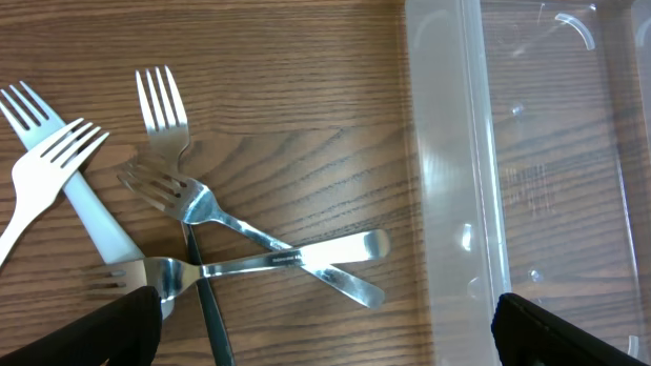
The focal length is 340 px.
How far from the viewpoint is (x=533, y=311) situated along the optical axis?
79 mm

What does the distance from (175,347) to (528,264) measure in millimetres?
240

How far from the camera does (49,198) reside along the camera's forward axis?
0.642 ft

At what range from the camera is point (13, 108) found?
0.206 m

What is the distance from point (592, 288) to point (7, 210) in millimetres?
388

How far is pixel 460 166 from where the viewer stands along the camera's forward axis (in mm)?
174

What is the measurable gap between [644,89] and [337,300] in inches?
11.53

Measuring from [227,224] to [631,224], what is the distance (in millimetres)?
295

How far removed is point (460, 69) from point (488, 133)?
33 millimetres

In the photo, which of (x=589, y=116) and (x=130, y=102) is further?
(x=589, y=116)

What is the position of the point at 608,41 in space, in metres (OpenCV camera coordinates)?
(0.226, -0.113, 0.268)

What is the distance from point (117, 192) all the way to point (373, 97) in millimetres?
177

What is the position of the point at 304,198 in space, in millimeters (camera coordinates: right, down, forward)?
(-14, 10, 224)

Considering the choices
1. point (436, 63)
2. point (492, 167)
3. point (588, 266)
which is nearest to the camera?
point (492, 167)

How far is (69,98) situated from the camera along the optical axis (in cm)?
21.2

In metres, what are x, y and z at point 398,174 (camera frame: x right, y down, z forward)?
(0.050, -0.006, 0.234)

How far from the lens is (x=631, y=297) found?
0.246 metres

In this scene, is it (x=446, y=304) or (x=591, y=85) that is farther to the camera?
(x=591, y=85)

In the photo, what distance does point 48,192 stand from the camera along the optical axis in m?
0.195

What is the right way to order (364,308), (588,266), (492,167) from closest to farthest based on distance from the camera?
(492,167) < (364,308) < (588,266)

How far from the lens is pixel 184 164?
217 mm

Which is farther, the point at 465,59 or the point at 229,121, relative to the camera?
the point at 229,121

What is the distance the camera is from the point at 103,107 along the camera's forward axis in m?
0.214
